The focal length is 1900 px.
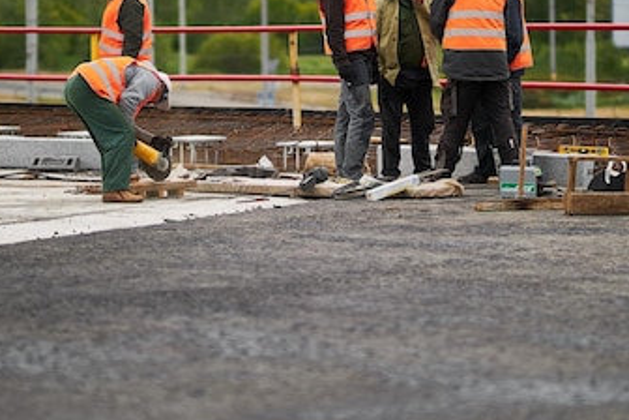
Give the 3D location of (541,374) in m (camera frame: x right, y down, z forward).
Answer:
(0.81, 0.58, 6.78)

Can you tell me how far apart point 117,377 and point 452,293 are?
247 cm

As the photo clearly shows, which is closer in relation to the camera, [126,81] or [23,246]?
[23,246]

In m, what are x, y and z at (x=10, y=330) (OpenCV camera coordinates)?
(-1.23, 0.49, 7.70)

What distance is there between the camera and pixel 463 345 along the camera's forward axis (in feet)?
24.1

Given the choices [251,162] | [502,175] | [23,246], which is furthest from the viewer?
[251,162]

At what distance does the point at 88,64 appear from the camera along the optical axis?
13.8 metres

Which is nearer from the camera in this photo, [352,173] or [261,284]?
[261,284]

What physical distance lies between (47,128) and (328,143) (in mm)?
5215

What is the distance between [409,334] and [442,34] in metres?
7.08

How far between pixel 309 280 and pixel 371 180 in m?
4.96

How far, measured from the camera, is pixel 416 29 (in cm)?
1465

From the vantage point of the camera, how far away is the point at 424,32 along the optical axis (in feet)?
48.1

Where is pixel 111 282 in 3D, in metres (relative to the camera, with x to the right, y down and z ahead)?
(-0.98, 0.35, 9.15)

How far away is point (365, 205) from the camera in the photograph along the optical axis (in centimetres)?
1334

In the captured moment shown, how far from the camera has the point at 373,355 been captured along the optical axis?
7156 millimetres

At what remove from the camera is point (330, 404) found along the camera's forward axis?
6.27 metres

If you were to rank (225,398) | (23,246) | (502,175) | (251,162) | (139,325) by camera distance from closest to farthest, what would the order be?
(225,398) → (139,325) → (23,246) → (502,175) → (251,162)

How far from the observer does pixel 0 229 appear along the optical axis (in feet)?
38.1

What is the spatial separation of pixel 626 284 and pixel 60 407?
371 centimetres

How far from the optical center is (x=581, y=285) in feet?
29.5

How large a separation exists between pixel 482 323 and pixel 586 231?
3823 millimetres

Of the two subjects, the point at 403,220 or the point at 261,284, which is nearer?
the point at 261,284
